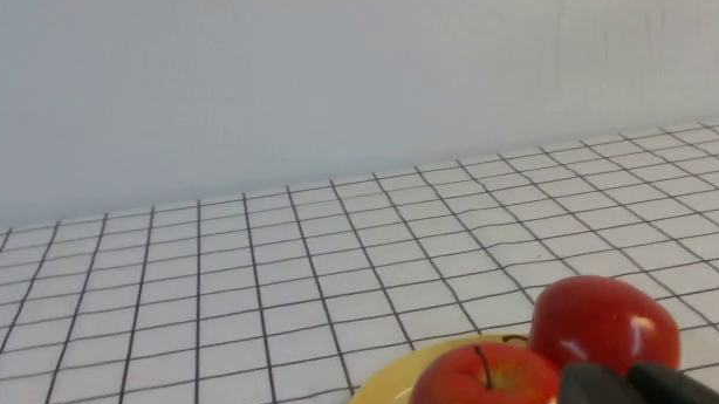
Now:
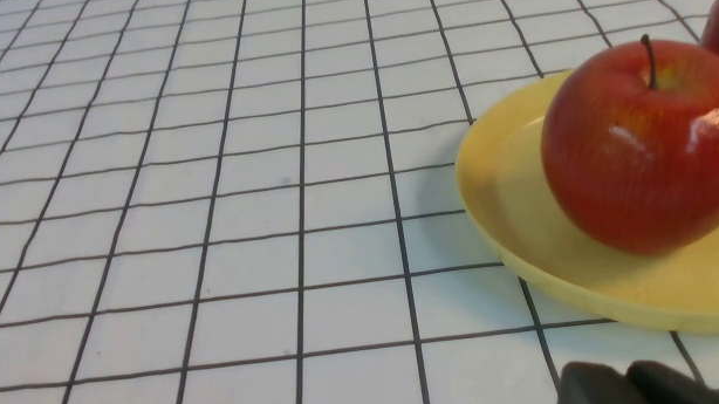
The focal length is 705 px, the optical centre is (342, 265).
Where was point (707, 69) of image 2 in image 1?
[531, 369]
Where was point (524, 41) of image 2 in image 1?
[394, 310]
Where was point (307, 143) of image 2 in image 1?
out of view
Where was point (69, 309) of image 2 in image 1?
out of view
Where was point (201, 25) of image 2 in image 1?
[101, 294]
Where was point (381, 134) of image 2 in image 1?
[270, 403]
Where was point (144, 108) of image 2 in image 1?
[41, 382]
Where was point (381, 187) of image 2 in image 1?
out of view
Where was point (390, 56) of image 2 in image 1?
[278, 324]
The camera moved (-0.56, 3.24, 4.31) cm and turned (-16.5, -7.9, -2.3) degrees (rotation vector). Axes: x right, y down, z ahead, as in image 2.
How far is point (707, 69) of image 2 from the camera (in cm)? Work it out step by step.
In image 1: (531, 369)
Lens distortion: small
With the camera's turn undone = (531, 369) rotated by (16.5, 7.9, 2.3) degrees = (639, 174)
Parallax in y = 174 - 69 = 105 px
Pixels from centre = 174 - 265 = -91 px
Depth = (focal length × move down - pixels from centre × move ahead) / parallax = (705 × 3.24 - (-91) × 4.31) / 105 = (2284.2 - (-392.21)) / 105 = 2676.41 / 105 = 25.5 cm
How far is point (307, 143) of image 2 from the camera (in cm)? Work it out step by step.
In image 1: out of view, so can't triangulate
Estimated depth ≈ 41.4 cm
